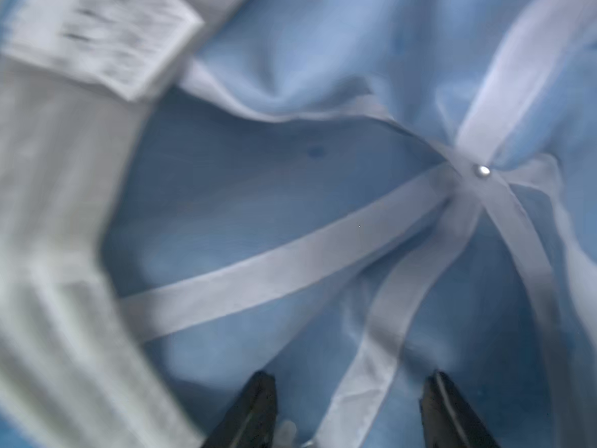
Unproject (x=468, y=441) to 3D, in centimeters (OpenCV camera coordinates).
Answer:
(3.5, 4.1, 6.9)

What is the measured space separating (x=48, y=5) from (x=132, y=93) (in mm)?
18

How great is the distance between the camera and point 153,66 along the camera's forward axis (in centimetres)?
7.2

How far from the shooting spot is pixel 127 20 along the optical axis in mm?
66

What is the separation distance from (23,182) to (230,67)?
46 mm

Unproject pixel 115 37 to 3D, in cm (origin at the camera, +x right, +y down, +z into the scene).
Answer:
(-3.4, -3.3, 6.8)

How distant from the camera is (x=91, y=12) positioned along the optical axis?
6.5 centimetres

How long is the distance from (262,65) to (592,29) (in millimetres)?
71

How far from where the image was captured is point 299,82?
75 millimetres

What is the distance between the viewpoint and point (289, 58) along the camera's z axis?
0.073m

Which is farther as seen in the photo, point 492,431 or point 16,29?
point 492,431

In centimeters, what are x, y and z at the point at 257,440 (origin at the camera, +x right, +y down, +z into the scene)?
(-0.9, 4.7, 8.6)

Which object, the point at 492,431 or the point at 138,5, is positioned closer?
the point at 138,5

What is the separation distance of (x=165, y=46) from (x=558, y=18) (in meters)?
0.082

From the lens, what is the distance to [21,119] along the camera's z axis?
7.1 centimetres

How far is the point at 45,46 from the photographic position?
67 mm

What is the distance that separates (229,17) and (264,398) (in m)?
0.083

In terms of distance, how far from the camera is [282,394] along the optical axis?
103 mm

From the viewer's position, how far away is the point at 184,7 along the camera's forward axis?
0.066 m

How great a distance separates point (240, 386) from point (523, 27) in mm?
110
